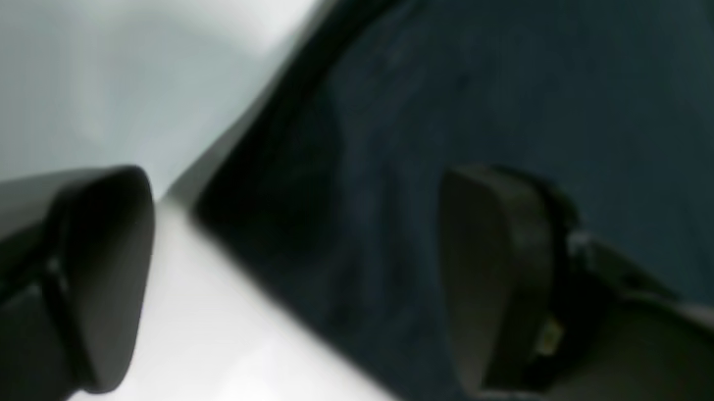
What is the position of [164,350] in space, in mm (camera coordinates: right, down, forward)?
(-46, 36, 123)

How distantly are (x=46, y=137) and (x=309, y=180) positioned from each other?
6.9 cm

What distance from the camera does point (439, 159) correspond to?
187 millimetres

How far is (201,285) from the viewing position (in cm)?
13.0

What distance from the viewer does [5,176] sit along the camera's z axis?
103 millimetres

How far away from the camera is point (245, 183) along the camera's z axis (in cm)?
14.0

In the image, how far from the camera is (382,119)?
0.172 metres

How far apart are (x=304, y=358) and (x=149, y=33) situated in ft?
0.312

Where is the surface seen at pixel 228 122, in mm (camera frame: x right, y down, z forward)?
(-34, -20, 137)

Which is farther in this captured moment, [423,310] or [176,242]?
[423,310]

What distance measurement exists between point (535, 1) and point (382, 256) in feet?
0.437

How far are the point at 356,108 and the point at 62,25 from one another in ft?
0.277

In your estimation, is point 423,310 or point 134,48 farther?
point 423,310

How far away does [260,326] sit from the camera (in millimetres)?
140

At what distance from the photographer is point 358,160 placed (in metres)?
0.165

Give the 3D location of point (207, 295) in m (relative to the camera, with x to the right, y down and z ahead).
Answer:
(-0.038, 0.024, 0.131)

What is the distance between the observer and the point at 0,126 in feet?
0.337

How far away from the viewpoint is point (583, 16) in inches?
9.84

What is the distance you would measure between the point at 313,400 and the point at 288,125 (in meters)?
0.078
